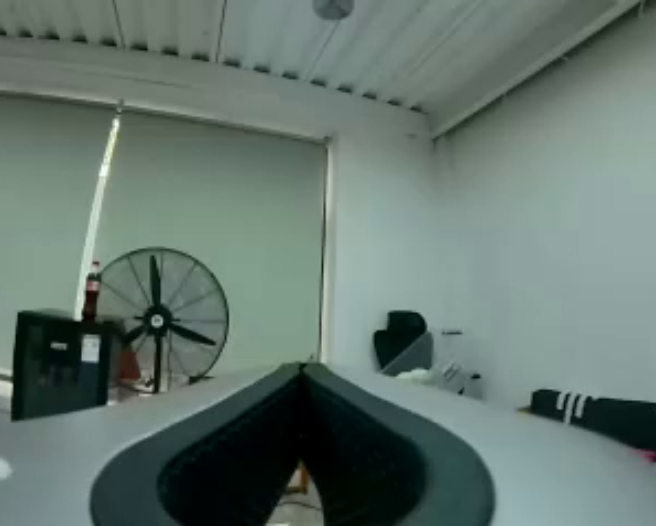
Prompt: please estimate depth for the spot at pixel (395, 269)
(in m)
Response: 2.64 m.

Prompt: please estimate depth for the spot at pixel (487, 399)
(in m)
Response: 2.32 m.

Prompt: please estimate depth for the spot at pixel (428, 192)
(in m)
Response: 2.85 m.

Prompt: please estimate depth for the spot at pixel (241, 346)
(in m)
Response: 2.31 m.

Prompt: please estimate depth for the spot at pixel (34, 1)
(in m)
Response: 1.29 m.

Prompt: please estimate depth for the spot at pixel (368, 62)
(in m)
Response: 2.18 m.

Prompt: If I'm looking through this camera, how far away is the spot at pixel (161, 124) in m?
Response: 2.28 m.

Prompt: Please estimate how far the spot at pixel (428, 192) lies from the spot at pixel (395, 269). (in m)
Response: 0.79 m.

